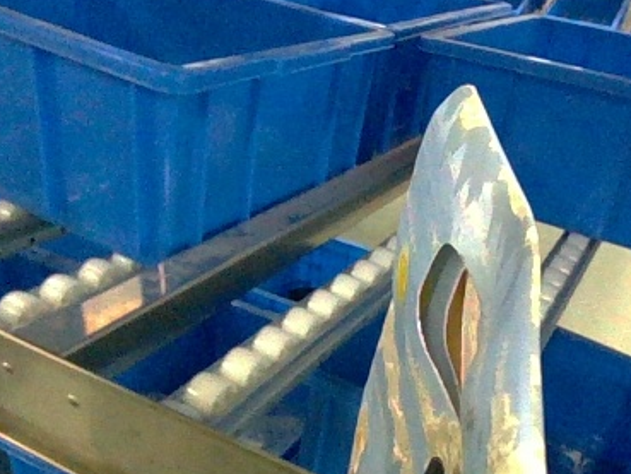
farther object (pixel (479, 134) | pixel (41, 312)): Pixel (41, 312)
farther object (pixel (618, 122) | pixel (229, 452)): Pixel (618, 122)
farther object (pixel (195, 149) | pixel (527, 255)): Pixel (195, 149)
